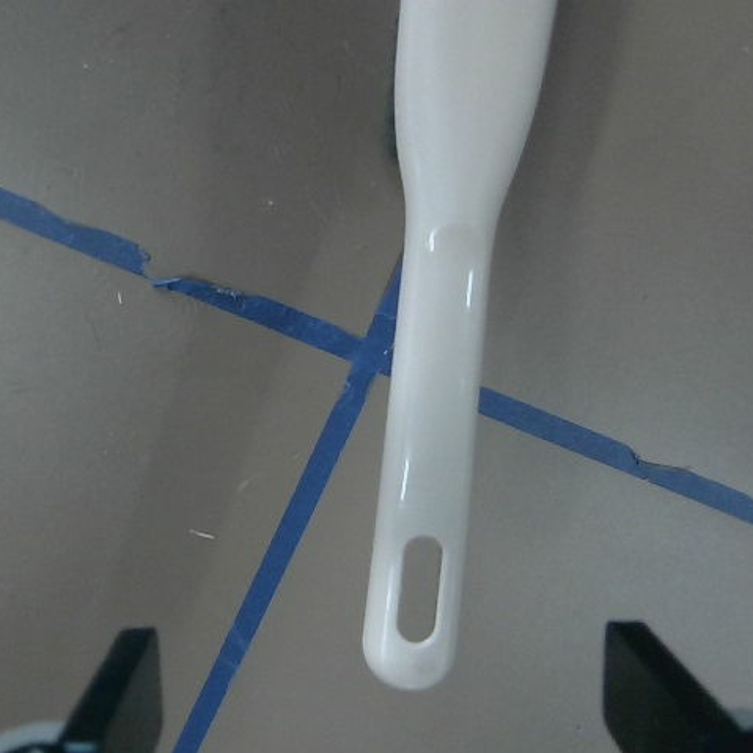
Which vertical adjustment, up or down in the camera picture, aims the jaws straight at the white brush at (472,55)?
up
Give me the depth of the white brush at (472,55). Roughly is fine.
181 millimeters
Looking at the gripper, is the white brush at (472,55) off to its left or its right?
right
